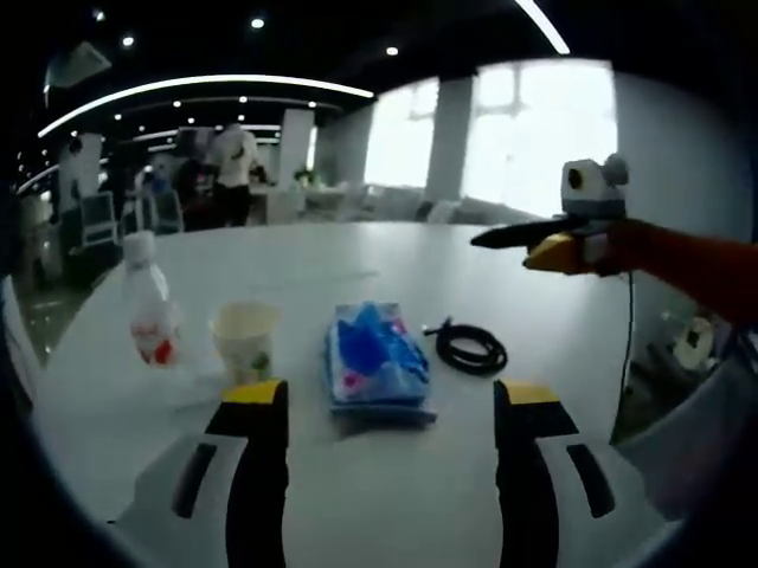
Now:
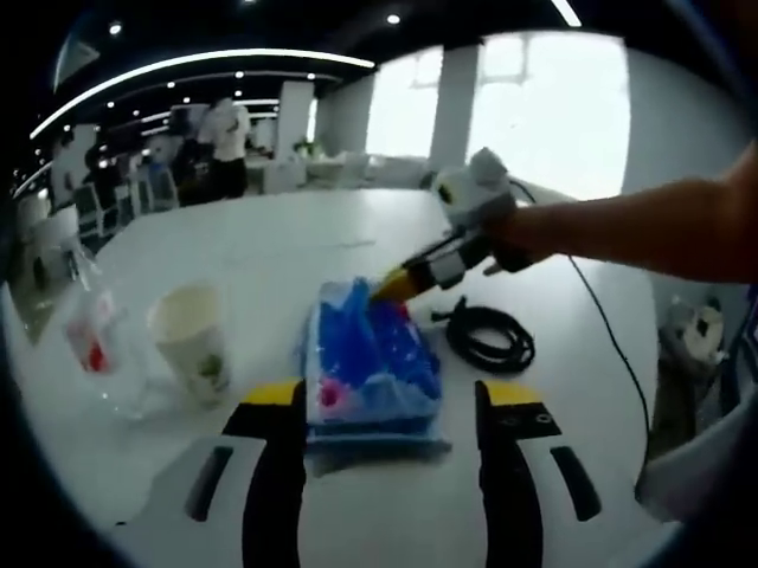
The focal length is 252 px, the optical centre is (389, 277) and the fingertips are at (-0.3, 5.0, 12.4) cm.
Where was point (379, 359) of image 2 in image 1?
[388, 353]
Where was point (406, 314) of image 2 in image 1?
[404, 328]
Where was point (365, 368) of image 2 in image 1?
[378, 359]
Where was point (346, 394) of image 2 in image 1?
[362, 379]
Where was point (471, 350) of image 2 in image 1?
[454, 356]
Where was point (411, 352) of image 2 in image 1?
[408, 354]
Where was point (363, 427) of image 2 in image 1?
[375, 402]
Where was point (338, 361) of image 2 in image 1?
[355, 359]
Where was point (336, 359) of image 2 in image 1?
[354, 358]
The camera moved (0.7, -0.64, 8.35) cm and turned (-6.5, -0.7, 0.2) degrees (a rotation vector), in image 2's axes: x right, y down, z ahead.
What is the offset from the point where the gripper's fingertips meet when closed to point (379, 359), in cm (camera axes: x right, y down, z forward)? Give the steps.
Same point in image 1: (388, 353)
Lens distortion: small
Without the rotation = (388, 353) rotated by (6.5, 0.7, -0.2) degrees = (391, 323)
Parallax in y = 323 − 359 = -36 px
Pixels from centre = 323 − 277 = 46 px
Depth = (focal length × move down − pixels from centre × move ahead) ÷ parallax = (252 × (-0.64) − 46 × 8.35) ÷ (-36) = (-161.28 − 384.1) ÷ (-36) = -545.38 ÷ (-36) = 15.1 cm
Right of the camera ≈ -0.6 cm
Down from the camera ≈ 5.1 cm
From the fingertips = (right, down, depth) − fingertips = (-0.6, 5.1, 15.1) − (-0.3, 5.0, 12.4) = (-0.3, 0.1, 2.7) cm
Would closing now pinch that exact spot? no
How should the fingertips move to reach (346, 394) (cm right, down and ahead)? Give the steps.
Same point in image 1: (362, 379)
Lens distortion: small
Without the rotation = (362, 379) rotated by (6.5, 0.7, -0.2) degrees = (366, 347)
Parallax in y = 347 − 394 = -47 px
Pixels from centre = 347 − 277 = 70 px
Depth = (focal length × move down − pixels from centre × move ahead) ÷ parallax = (252 × (-0.64) − 70 × 8.35) ÷ (-47) = (-161.28 − 584.5) ÷ (-47) = -745.78 ÷ (-47) = 15.9 cm
Right of the camera ≈ -3.0 cm
Down from the camera ≈ 8.1 cm
From the fingertips = (right, down, depth) − fingertips = (-3.0, 8.1, 15.9) − (-0.3, 5.0, 12.4) = (-2.7, 3.1, 3.5) cm
Would closing now pinch that exact spot? no
